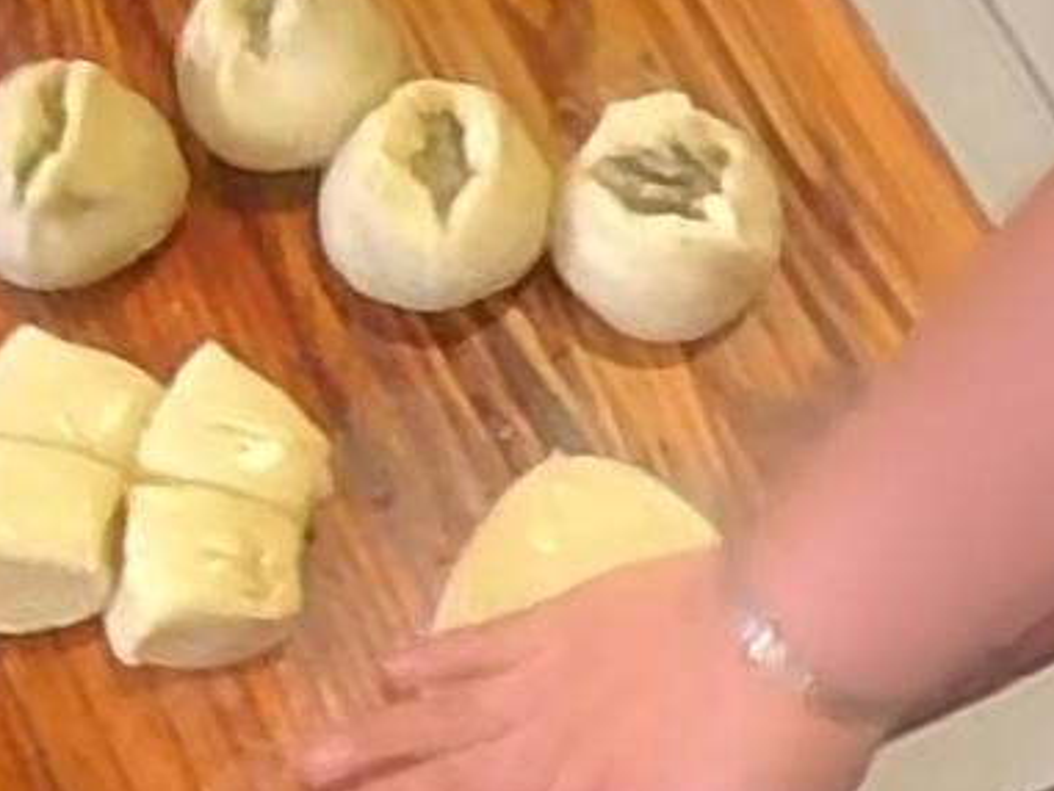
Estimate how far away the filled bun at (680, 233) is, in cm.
58.5
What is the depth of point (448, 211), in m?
0.556
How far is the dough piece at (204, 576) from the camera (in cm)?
55.0
